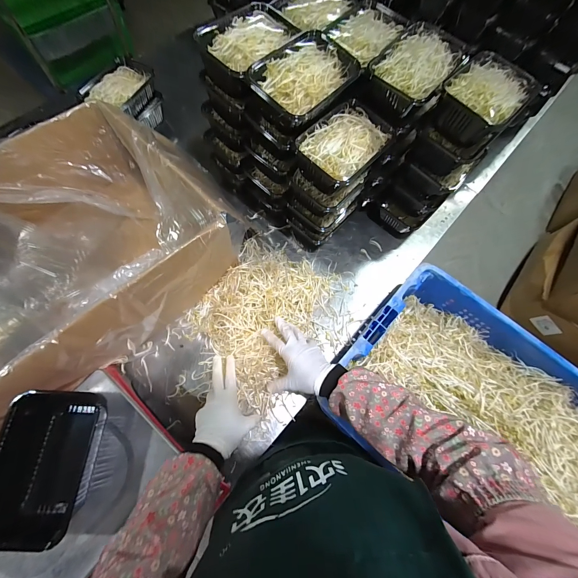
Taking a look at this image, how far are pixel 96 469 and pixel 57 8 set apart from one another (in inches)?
86.88

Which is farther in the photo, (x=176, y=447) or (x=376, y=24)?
(x=376, y=24)

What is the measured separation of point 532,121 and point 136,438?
4.441 feet

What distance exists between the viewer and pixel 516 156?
189.8 cm

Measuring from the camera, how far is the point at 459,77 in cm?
46.2

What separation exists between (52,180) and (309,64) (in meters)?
0.588

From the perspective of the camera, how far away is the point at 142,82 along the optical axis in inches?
27.74

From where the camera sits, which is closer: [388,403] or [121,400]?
[388,403]

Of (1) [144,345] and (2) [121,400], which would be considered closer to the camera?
(2) [121,400]

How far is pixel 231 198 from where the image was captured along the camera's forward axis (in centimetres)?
73.0

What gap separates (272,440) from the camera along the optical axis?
0.541m

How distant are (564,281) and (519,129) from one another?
715mm

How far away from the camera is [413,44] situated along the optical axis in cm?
49.0

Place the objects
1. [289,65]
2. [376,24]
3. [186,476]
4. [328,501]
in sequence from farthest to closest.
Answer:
[376,24]
[289,65]
[186,476]
[328,501]

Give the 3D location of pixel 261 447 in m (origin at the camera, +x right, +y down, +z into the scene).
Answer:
(-0.053, 0.306, 0.535)

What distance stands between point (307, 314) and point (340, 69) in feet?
1.525

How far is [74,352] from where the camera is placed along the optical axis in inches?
16.89

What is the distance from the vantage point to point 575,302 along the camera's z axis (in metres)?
1.141

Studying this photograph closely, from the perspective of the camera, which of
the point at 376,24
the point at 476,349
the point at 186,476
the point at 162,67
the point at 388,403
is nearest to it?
the point at 186,476

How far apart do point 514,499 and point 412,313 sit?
0.454 m

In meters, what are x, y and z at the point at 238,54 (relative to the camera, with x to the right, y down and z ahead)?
(-0.084, -0.394, 0.465)

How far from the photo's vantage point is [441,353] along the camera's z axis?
61.9cm

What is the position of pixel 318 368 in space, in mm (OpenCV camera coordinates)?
(50, 137, 476)
